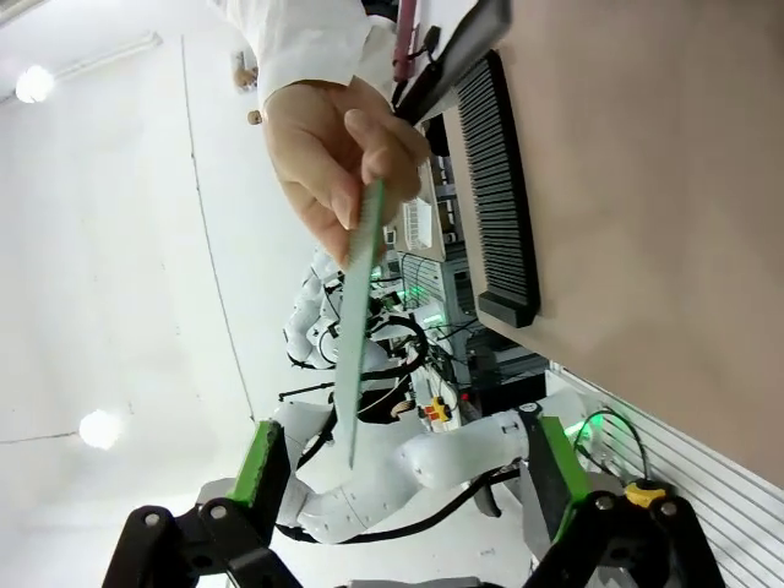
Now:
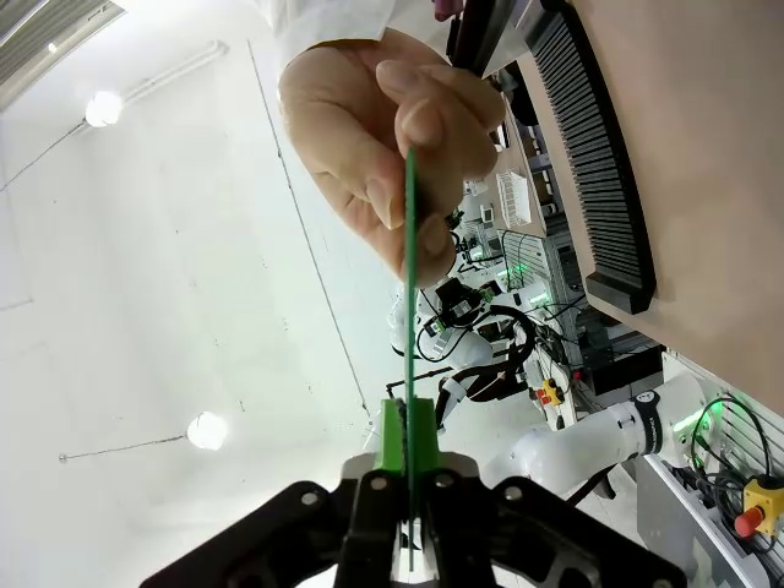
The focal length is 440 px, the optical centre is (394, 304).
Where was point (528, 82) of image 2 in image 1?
[446, 118]
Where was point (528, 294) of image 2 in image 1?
[423, 314]
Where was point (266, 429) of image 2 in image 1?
[154, 433]
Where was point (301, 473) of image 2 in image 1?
[188, 481]
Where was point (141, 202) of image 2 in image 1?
[53, 187]
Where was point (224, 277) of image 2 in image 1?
[124, 274]
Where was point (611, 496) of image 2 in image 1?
[497, 514]
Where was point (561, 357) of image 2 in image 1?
[450, 375]
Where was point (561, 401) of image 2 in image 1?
[449, 418]
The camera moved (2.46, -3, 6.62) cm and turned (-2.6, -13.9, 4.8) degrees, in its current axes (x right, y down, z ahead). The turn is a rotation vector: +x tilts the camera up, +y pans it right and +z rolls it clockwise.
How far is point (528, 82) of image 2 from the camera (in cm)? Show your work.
Match in image 1: (446, 118)
Lens distortion: too large to triangulate
Depth ≈ 78.8 cm
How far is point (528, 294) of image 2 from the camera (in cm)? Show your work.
Match in image 1: (423, 314)
Lens distortion: small
Without the rotation = (423, 314) rotated by (2.6, 13.9, -4.8) degrees = (534, 287)
Shift in y = 287 - 294 = -7 px, too small to triangulate
Depth ≈ 188.1 cm
